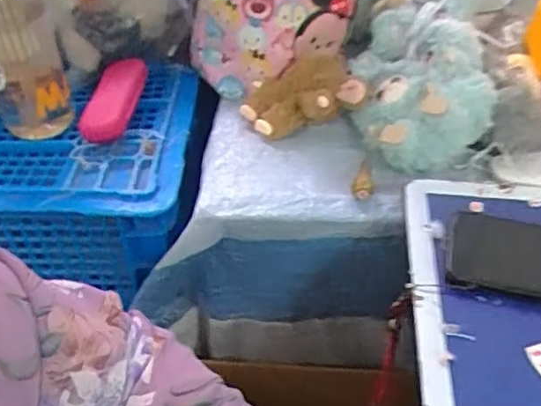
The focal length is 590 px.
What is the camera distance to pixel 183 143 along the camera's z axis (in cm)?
65.9

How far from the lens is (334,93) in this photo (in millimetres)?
634

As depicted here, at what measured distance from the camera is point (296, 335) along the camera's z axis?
2.144 ft

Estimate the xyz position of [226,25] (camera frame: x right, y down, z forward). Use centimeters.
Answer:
(-4.8, -19.3, 64.1)

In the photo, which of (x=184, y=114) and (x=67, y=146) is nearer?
(x=67, y=146)

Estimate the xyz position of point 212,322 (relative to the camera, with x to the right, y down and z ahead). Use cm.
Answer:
(-6.5, 13.5, 66.6)

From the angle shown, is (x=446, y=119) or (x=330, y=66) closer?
(x=446, y=119)

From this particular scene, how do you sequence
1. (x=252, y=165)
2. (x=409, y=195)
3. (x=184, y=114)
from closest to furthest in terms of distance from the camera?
(x=409, y=195) → (x=252, y=165) → (x=184, y=114)

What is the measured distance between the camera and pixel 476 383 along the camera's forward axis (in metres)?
0.41

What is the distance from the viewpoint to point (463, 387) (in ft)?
1.33

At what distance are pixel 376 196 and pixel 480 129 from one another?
13.6 cm

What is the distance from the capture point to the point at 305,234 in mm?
562

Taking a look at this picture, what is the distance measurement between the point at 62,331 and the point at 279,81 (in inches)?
16.14

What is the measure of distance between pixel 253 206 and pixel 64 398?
28.7 centimetres

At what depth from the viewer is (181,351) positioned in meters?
0.38

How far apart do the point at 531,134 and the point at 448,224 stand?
18.3 centimetres

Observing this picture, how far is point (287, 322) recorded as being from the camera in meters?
0.64

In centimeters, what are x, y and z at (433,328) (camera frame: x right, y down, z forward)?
(12.0, 9.2, 43.4)

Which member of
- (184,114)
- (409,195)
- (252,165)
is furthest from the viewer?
(184,114)

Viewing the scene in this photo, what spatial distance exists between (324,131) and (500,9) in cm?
29.8

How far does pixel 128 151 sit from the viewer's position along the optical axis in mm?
620

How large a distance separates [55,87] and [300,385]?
1.464 feet

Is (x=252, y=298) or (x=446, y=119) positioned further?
(x=252, y=298)
